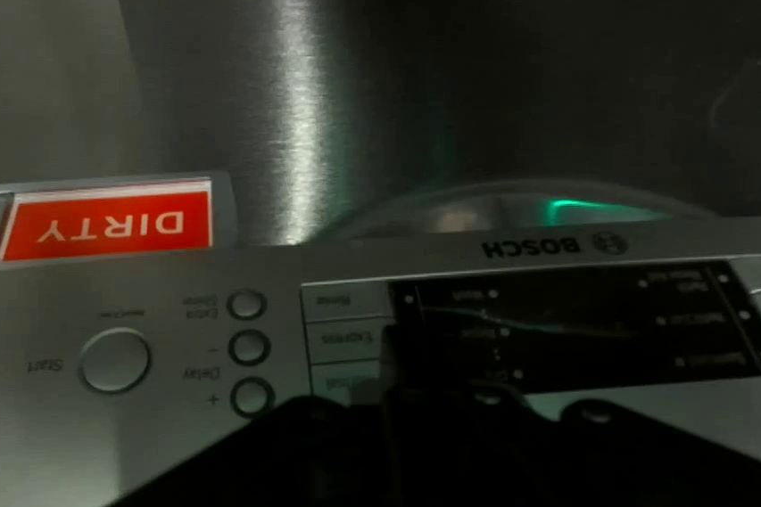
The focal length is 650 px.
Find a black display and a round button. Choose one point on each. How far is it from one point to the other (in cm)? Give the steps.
Black display: pixel (569, 328), depth ~ 20.7 cm
Round button: pixel (113, 355), depth ~ 19.9 cm
Offset across the image ~ 14.2 cm
Depth offset = 20.7 - 19.9 = 0.8 cm
Distance = sqrt(offset across the image**2 + depth offset**2) = sqrt(14.2**2 + 0.8**2) = 14.2 cm
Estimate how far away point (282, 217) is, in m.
0.255
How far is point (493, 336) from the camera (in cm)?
20.5
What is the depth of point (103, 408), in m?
0.189
